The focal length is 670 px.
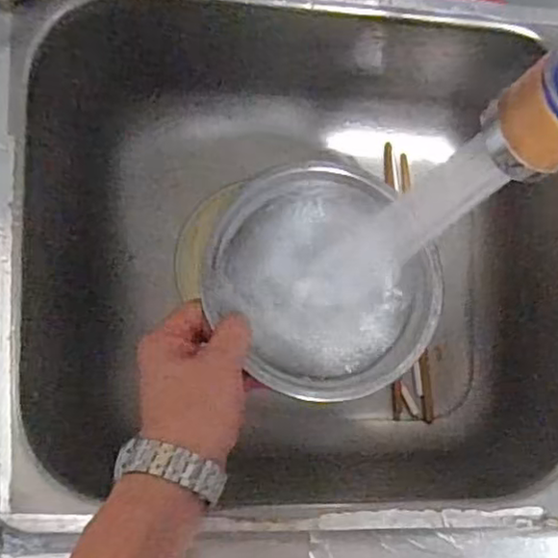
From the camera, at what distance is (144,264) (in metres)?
0.663

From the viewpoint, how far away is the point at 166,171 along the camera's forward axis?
2.159 feet

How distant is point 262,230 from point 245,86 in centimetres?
21.7

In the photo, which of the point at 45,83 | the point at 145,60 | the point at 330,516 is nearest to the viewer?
the point at 330,516

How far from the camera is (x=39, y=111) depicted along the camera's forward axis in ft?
1.720

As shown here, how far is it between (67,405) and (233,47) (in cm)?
33.9

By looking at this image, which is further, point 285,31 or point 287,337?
point 285,31

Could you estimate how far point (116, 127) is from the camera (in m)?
0.613

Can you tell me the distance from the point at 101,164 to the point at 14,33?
0.119m

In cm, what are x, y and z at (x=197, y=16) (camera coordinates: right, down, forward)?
(-6.3, -21.7, 61.3)

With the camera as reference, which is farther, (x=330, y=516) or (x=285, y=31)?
(x=285, y=31)

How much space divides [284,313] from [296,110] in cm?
26.2

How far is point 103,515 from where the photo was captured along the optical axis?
0.366 metres

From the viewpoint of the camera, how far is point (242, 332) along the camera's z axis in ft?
1.414

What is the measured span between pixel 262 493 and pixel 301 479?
1.55 inches

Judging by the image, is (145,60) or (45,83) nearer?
(45,83)

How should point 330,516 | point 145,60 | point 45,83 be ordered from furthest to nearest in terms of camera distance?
point 145,60
point 45,83
point 330,516

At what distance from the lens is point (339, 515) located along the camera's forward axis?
0.476 m

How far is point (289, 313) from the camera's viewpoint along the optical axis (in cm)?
48.9

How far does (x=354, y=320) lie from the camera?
48.8cm

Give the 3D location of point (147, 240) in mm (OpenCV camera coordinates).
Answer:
(-118, -33, 661)

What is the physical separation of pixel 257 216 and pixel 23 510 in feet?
0.849

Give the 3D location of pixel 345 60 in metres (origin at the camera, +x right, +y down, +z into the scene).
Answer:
(0.067, -0.201, 0.653)
